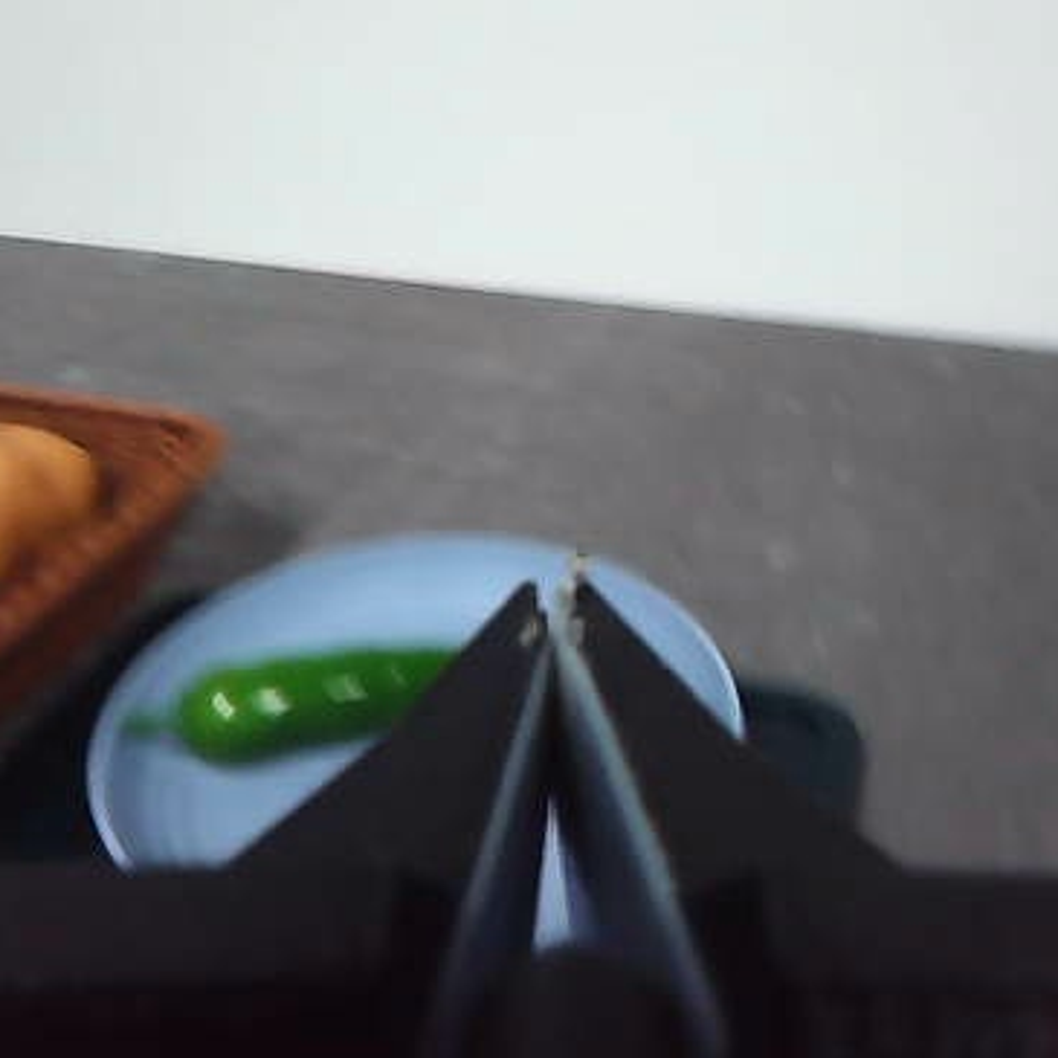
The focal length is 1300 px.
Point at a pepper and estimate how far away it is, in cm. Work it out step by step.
Location: (302, 700)
Edges: (286, 655), (300, 750)
Size in the image = √((300 - 286)² + (750 - 655)²) = 96 px
Physical size ≈ 3.0 cm
Depth = focal length · physical size / size in the image = 1300 · 3.0 / 96 = 40.6 cm
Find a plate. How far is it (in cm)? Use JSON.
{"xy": [331, 613], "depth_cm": 47.7}
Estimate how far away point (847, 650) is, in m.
0.494
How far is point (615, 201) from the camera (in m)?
0.794
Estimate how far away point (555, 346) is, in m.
0.760
